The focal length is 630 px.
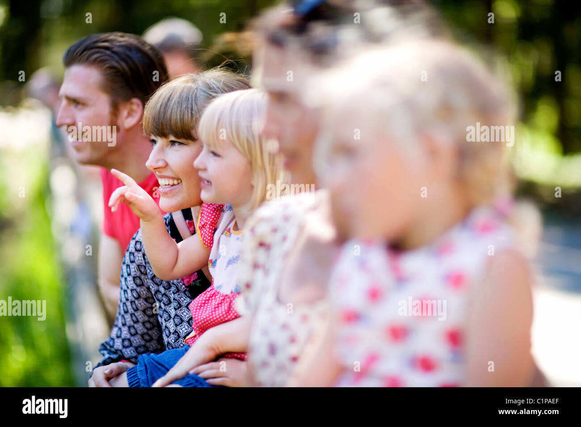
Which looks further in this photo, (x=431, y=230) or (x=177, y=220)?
(x=177, y=220)

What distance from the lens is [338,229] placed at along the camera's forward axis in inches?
57.9

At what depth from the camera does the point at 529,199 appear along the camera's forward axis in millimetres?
11312

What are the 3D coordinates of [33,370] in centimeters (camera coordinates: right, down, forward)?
(-175, 107, 430)

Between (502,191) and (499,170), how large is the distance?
5cm

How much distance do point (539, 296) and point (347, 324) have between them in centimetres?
623

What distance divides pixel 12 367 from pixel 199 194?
114 inches

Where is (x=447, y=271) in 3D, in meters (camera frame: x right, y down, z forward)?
(0.30, 0.11, 1.22)

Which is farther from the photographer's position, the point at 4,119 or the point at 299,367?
the point at 4,119

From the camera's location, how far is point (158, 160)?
212 cm

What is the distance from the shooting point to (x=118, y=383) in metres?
2.15

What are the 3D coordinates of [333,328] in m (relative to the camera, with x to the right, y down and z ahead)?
(0.09, 0.24, 1.34)

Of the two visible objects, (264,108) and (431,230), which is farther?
(264,108)

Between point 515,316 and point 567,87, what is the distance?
13.9 meters

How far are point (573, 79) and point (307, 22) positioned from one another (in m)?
13.7

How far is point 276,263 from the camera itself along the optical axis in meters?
1.61

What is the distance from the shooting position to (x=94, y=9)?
11188mm

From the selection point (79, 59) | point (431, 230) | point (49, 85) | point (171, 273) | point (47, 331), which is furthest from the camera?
point (49, 85)

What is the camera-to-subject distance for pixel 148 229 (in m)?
2.06

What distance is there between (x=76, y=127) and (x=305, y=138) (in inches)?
54.5

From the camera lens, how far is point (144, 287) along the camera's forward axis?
2.29m

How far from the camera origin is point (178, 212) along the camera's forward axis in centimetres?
234

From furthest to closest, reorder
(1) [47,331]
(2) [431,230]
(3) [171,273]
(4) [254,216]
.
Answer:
(1) [47,331]
(3) [171,273]
(4) [254,216]
(2) [431,230]
